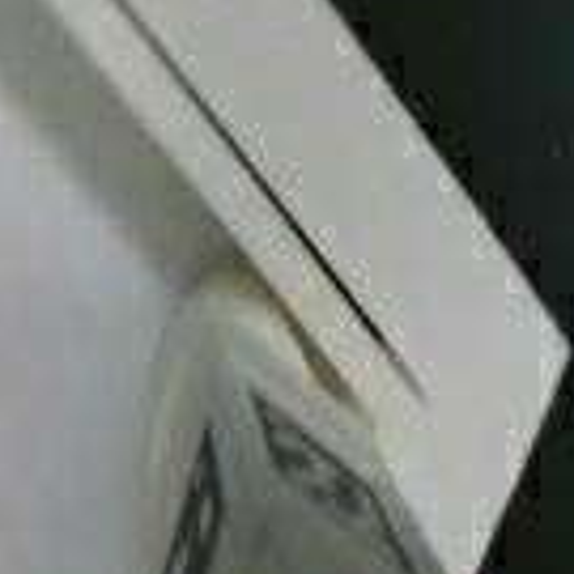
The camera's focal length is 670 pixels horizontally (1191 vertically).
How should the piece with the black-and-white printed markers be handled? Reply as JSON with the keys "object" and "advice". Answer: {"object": "piece with printed markers", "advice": "Avoid scraping or covering the markers so they stay readable."}
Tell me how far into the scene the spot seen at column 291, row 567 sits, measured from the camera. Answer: 5.4 centimetres
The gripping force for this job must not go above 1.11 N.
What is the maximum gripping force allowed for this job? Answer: The maximum gripping force allowed is 1.11 N.
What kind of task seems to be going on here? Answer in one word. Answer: Assembly
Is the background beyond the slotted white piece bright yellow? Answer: No, the background there is very dark, almost black.
